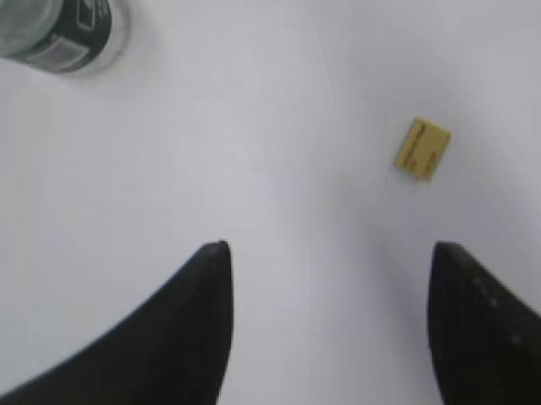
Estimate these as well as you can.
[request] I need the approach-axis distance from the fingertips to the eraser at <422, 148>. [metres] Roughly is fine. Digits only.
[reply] 0.19
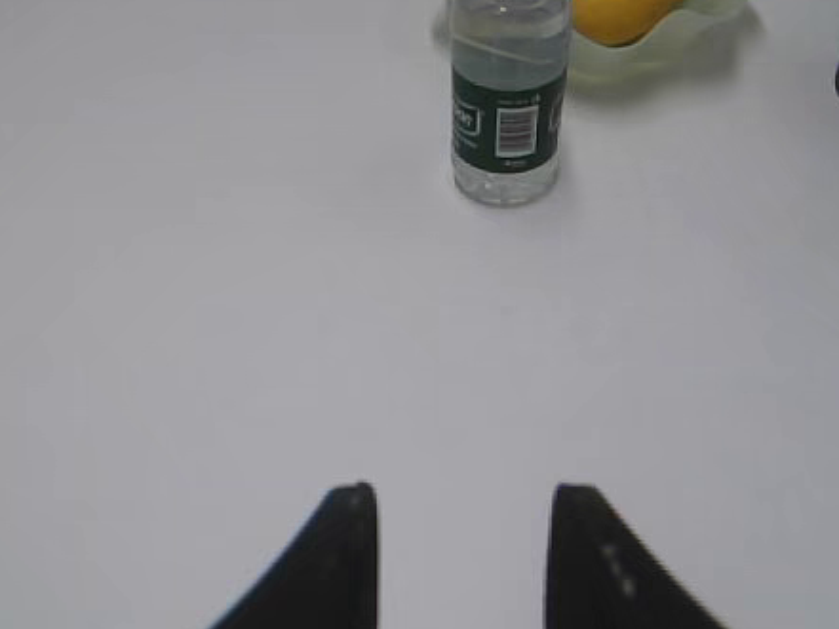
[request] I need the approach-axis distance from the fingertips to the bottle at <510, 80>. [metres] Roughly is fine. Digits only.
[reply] 0.34
